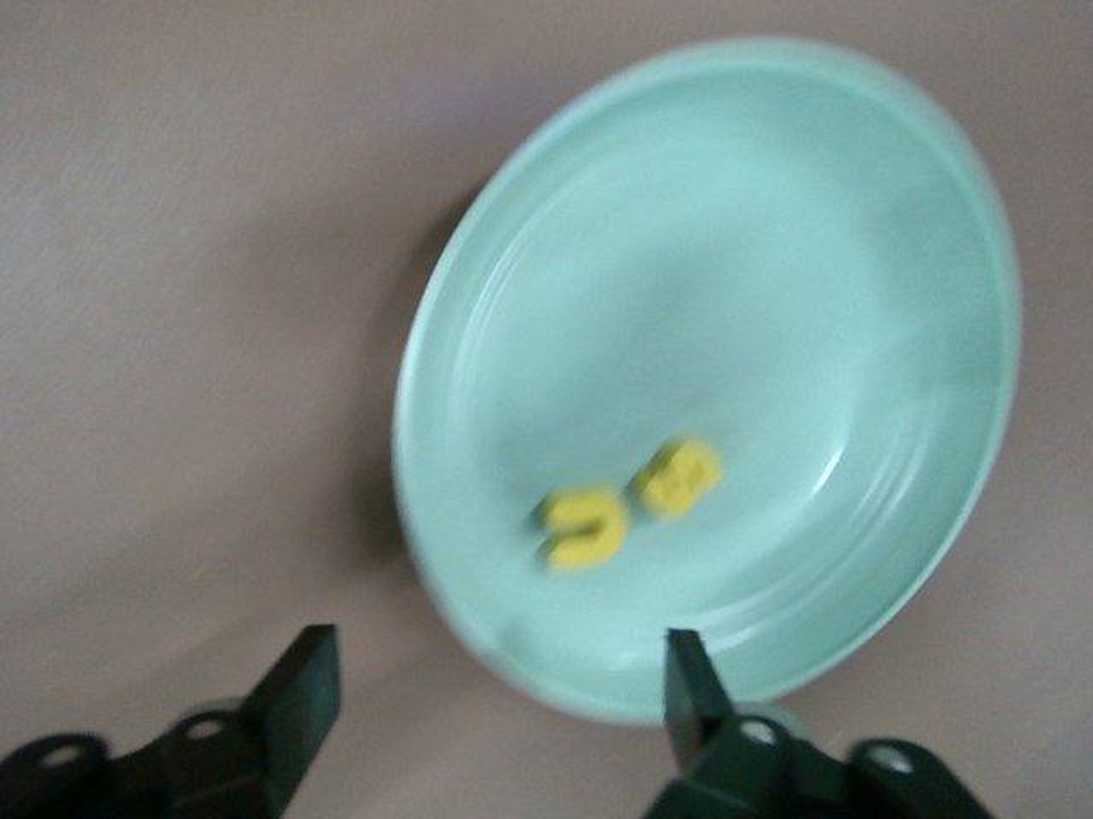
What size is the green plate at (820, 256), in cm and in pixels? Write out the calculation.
Real size ~ 22.0 cm
Opposite edges: (508, 679), (906, 83)
Size in the image = sqrt((906 - 508)**2 + (679 - 83)**2) = 717 px
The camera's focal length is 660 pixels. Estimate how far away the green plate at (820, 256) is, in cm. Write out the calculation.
Distance = focal length * real size / size in the image = 660 * 22.0 / 717 = 20.3 cm
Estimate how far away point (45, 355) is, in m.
0.162
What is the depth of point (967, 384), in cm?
22.3
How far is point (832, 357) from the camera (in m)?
0.220
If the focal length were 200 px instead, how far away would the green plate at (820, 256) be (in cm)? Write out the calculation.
Distance = focal length * real size / size in the image = 200 * 22.0 / 717 = 6.1 cm
